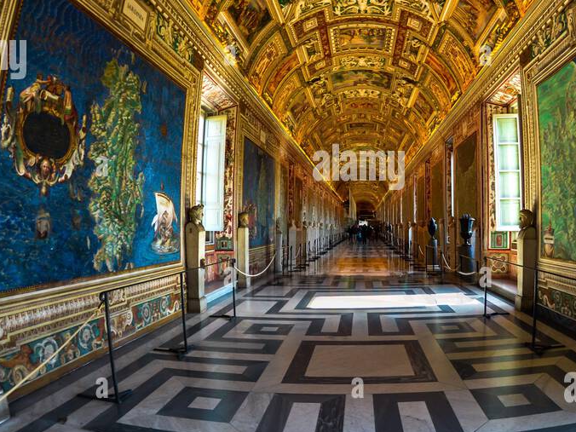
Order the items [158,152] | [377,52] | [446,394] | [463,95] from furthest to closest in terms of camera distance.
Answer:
[377,52]
[463,95]
[158,152]
[446,394]

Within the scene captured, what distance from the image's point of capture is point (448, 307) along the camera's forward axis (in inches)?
319

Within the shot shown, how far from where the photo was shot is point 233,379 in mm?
4860

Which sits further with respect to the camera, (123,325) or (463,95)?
(463,95)

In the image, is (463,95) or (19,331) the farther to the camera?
(463,95)

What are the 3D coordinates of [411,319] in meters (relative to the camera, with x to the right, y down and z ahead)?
(2.56, 2.08, 7.18)

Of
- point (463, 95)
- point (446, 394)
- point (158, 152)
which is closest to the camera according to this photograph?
point (446, 394)

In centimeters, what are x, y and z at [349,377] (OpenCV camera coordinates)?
(83, 199, 458)

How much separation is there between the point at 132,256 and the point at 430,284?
904 centimetres

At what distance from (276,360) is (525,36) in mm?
8013

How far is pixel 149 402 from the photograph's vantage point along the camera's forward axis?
4385 mm

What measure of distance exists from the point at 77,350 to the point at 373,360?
392cm

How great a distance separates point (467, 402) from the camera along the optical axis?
3.65 metres

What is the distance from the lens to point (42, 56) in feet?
16.5

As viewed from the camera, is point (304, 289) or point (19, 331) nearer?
point (19, 331)

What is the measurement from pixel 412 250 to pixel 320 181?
34.9ft

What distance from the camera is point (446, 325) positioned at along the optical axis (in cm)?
655

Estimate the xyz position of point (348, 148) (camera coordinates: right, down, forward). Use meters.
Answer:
(5.33, -5.50, 29.87)

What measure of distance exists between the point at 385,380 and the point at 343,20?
38.9ft

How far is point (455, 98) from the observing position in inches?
505

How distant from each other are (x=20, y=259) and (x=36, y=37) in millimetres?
2554

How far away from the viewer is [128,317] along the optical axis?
260 inches

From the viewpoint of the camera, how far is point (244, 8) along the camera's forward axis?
993cm
